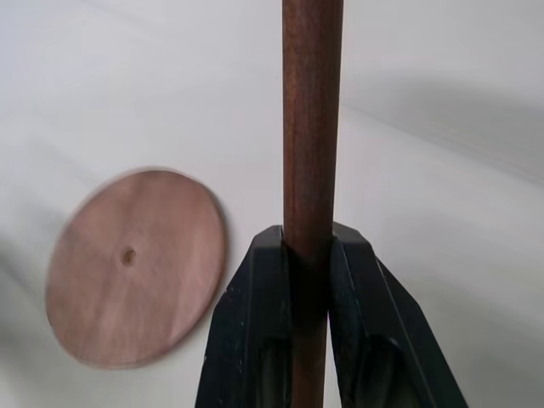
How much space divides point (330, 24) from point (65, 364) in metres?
0.26

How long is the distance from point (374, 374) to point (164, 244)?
182 millimetres

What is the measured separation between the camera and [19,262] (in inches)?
10.43

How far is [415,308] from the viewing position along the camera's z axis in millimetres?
64

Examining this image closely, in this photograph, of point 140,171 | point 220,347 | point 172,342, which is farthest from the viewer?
point 140,171

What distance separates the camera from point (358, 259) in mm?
72

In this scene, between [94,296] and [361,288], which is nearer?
[361,288]

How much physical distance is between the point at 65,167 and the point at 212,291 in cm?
19.0

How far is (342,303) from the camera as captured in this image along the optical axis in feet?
0.23

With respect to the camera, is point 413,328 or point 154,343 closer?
point 413,328

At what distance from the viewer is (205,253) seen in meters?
0.21

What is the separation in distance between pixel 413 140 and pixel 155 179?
177 mm

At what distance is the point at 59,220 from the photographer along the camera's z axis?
0.27 meters

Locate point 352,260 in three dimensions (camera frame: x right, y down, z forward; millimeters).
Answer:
(18, 12, 72)

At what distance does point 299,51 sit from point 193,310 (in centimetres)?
16.7

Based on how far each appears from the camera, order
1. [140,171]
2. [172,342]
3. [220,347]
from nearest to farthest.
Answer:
[220,347] → [172,342] → [140,171]

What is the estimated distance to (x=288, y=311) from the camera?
61 mm

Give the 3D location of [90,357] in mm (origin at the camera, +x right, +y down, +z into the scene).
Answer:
(-111, 97, 209)

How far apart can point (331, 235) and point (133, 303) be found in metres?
0.17

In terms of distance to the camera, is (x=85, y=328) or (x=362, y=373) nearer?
(x=362, y=373)

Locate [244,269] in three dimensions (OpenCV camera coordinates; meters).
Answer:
(-0.005, 0.014, 0.073)

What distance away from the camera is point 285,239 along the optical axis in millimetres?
81

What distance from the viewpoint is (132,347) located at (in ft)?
0.66
